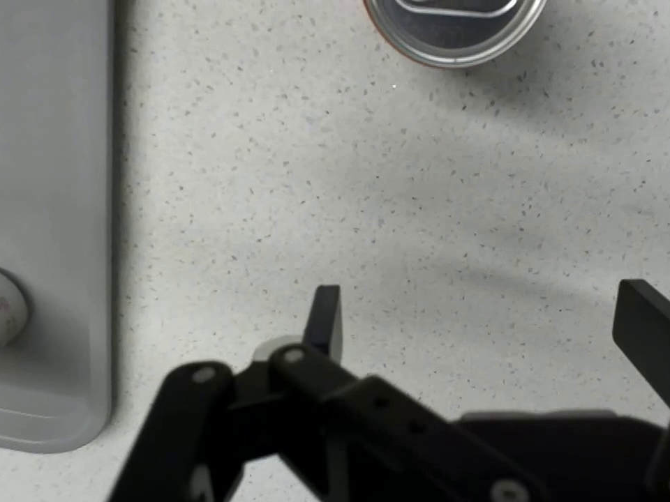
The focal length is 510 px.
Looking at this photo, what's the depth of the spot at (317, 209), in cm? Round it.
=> about 29 centimetres
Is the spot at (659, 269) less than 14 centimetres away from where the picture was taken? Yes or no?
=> no
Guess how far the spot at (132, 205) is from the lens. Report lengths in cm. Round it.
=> about 30 centimetres
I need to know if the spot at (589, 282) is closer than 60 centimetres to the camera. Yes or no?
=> yes
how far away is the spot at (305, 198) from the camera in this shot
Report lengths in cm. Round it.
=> about 29 centimetres
